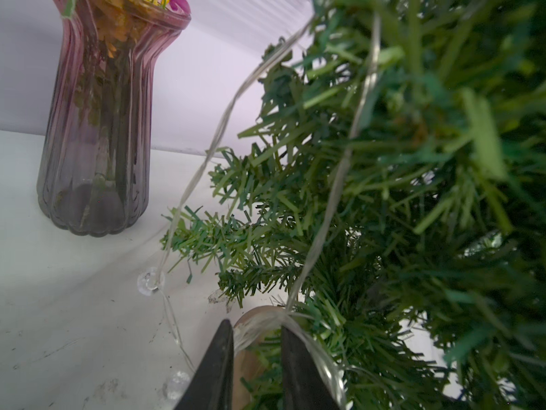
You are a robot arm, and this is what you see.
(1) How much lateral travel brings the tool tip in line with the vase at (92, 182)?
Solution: 0.157 m left.
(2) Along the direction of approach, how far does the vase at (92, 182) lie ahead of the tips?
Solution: 0.136 m.
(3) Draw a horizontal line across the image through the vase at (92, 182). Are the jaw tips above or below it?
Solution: Below.
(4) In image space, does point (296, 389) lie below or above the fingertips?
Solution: Below.
